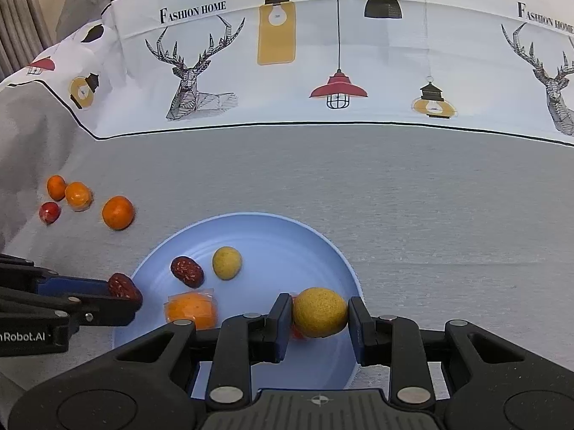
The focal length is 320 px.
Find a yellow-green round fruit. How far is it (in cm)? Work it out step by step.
Pixel: (320, 310)
Edge pixels: (320, 288), (320, 337)
Span in pixels = 337 - 288 = 49 px
Physical span ≈ 2.2 cm
Depth = focal length · physical span / span in pixels = 320 · 2.2 / 49 = 14.4 cm
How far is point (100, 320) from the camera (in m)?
0.148
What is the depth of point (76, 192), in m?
0.324
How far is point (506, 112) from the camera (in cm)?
40.4
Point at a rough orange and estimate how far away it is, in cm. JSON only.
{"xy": [119, 211], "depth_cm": 29.9}
